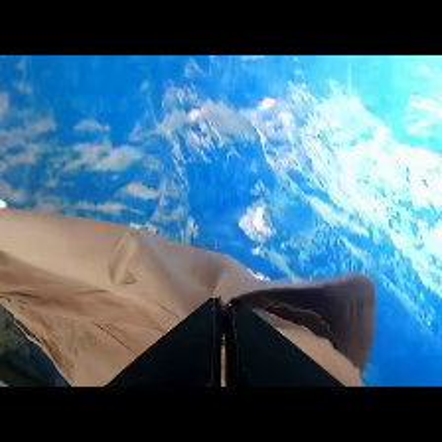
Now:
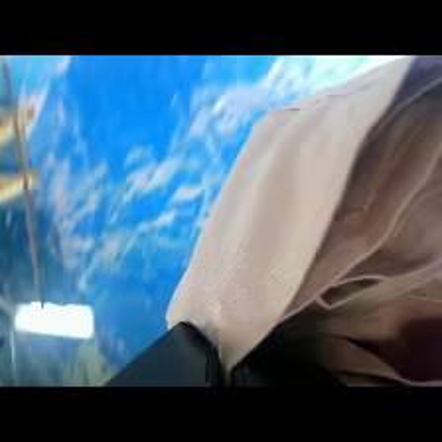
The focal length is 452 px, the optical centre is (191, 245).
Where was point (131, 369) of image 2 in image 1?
on the gripper
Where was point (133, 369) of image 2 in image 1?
on the gripper
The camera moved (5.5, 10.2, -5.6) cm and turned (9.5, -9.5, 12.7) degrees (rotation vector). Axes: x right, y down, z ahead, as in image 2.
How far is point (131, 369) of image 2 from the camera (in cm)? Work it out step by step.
Same point in image 1: it moves with the camera, so can't triangulate
Estimated depth: about 10.6 cm
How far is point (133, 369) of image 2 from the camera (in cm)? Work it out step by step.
Same point in image 1: it moves with the camera, so can't triangulate
Estimated depth: about 10.6 cm
